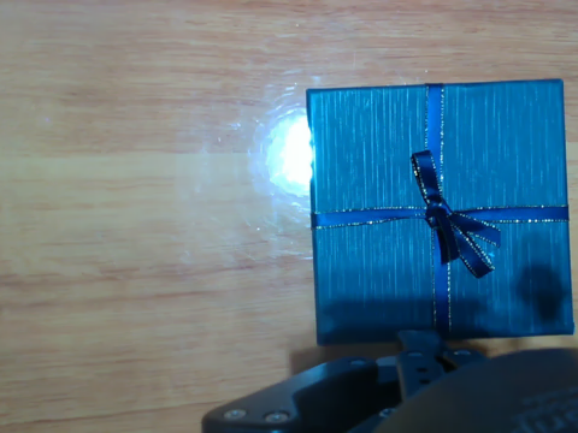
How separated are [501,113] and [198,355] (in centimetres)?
26.1

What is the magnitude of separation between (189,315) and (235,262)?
0.163ft

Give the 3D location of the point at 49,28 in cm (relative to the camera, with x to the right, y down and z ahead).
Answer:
(-16.9, -13.4, 40.1)

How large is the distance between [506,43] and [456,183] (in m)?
0.145

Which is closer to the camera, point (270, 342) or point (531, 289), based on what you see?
point (531, 289)

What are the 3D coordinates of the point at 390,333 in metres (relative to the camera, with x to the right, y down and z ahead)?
(0.059, 0.068, 0.311)

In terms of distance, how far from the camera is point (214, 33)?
0.397m

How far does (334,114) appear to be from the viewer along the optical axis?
12.39 inches

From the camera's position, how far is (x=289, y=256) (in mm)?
393

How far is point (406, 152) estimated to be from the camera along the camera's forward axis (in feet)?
1.024

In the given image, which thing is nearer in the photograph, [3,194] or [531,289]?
[531,289]

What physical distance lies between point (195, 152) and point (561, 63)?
27.3 cm

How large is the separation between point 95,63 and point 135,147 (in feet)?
0.216

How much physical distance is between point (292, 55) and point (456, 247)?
186mm

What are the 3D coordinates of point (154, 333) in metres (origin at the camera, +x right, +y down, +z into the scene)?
(-0.095, 0.084, 0.397)

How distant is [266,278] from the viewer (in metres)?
0.394

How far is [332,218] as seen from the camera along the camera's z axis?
0.314m

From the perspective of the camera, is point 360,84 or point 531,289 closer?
point 531,289

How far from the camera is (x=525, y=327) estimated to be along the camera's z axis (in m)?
0.308

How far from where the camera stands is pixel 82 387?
39.8cm

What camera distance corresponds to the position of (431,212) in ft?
1.013
